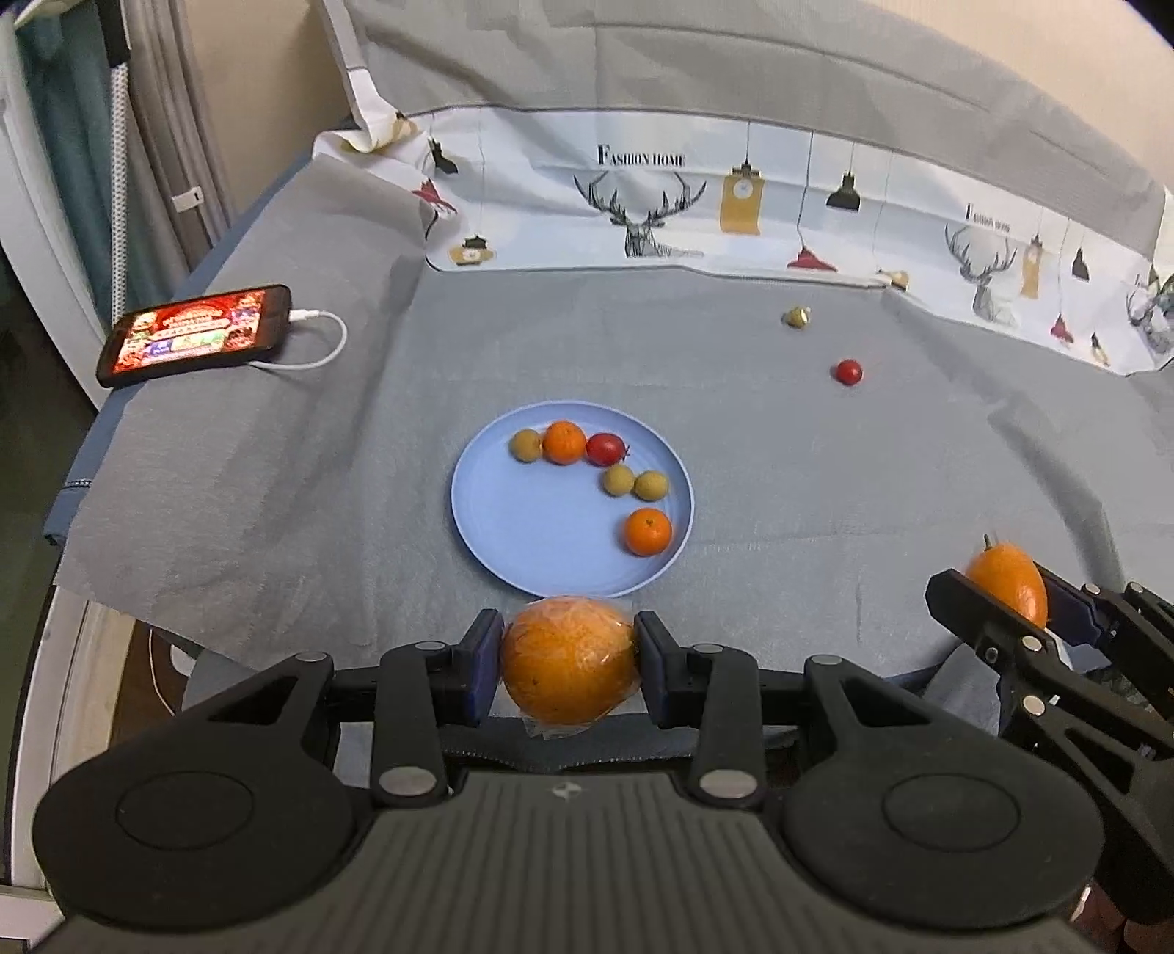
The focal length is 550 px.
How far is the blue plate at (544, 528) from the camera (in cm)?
45.0
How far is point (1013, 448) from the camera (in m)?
0.53
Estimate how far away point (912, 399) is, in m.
0.56
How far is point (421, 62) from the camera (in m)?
0.53
